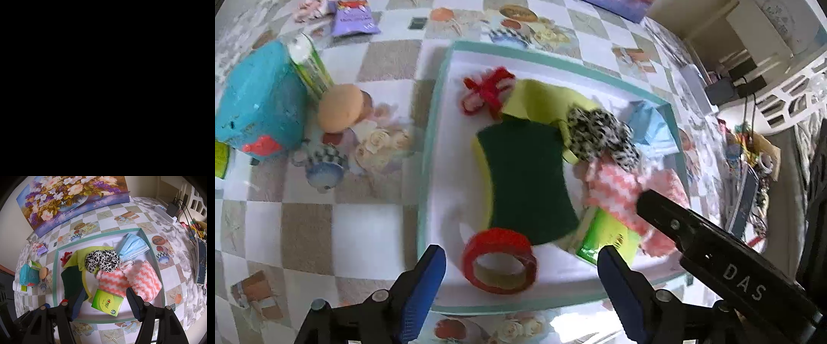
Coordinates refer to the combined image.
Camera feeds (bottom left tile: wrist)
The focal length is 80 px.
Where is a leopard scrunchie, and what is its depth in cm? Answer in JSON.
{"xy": [102, 261], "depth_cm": 16.8}
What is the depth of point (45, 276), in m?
0.257
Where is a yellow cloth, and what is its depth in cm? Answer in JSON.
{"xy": [81, 256], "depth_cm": 20.5}
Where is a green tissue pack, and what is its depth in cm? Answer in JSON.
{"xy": [107, 302], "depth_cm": 16.1}
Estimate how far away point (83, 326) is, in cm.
17.5
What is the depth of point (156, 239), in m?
0.209
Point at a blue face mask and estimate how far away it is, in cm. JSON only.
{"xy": [133, 248], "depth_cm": 18.5}
